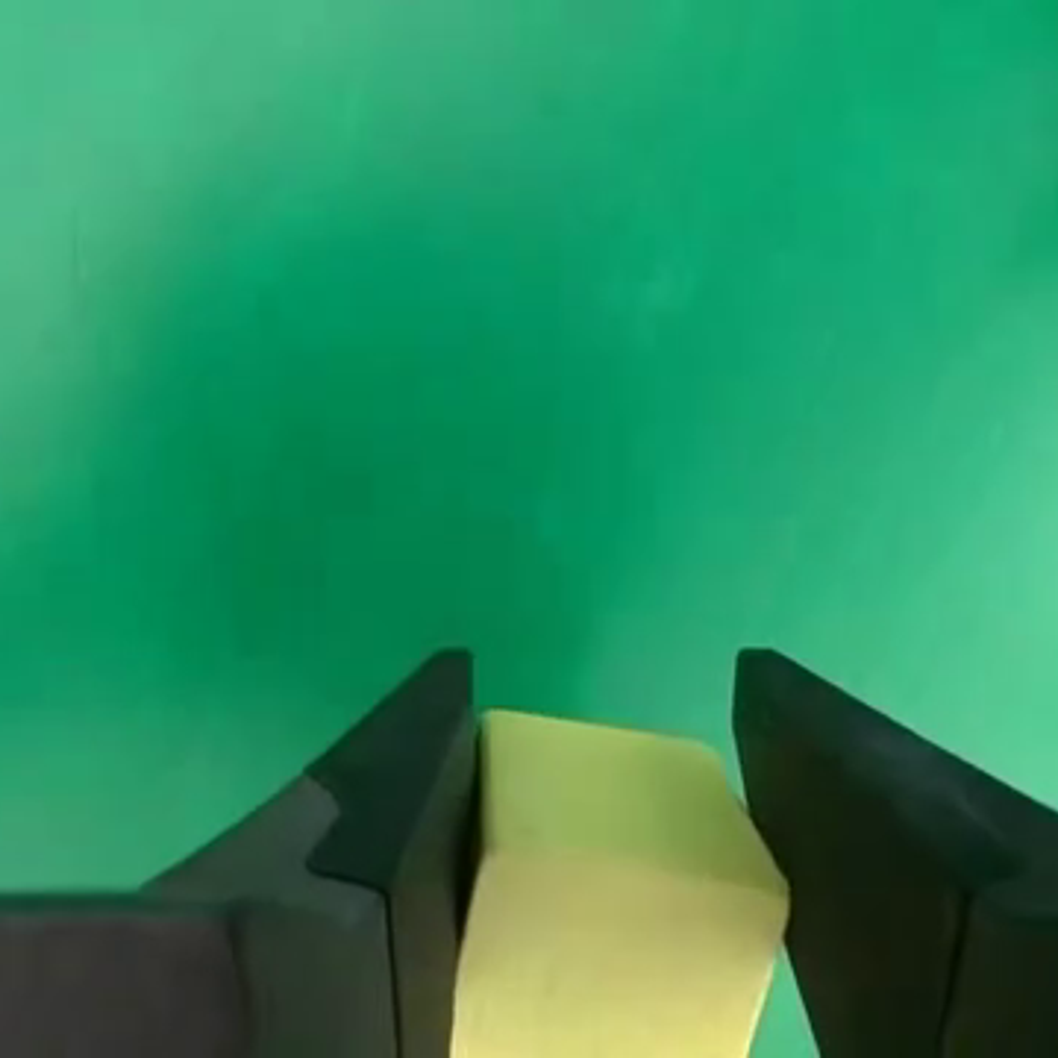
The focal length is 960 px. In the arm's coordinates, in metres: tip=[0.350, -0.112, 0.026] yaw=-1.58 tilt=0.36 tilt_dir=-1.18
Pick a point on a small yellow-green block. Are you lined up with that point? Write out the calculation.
Small yellow-green block: pixel (589, 886)
Spot straight below the gripper: (610, 704)
Gap right in the image ≈ -0.012 m
Gap up in the image ≈ -0.007 m
Image right, in the arm's axes = (cos(yaw), sin(yaw)) = (cos(-1.58), sin(-1.58)) = (-0.009, -1.000)
Image up, in the arm's axes = (-sin(yaw), cos(yaw)) = (1.000, -0.009)
Move = gap right · image right + gap up · image up = -0.012 · (-0.009, -1.000) + (-0.007) · (1.000, -0.009) = (-0.007, 0.012) m
New position = tip + move = (0.350, -0.112) + (-0.007, 0.012) = (0.343, -0.100) m
Length of the move = √((-0.007)² + 0.012²) = 0.014 m
Lined up (within 0.02 m)? 0.014 < 0.02, so yes
